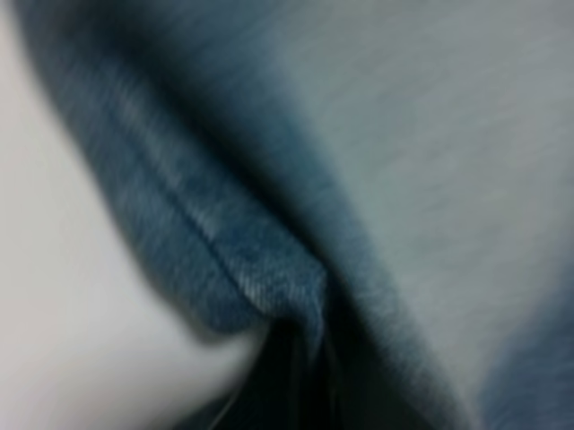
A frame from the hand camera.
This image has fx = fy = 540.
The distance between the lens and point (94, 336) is 12.7 centimeters.
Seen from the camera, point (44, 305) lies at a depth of 12.2 centimeters.
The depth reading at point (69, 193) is 11.8 centimeters.
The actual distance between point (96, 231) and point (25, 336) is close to 2.9 centimeters.
